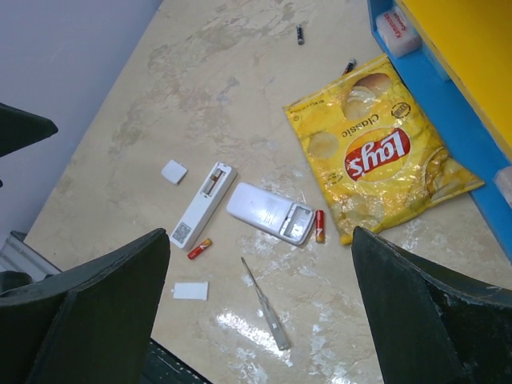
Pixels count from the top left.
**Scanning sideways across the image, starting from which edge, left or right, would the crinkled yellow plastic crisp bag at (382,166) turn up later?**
Left

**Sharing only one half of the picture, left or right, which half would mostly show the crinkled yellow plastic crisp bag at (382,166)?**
Right

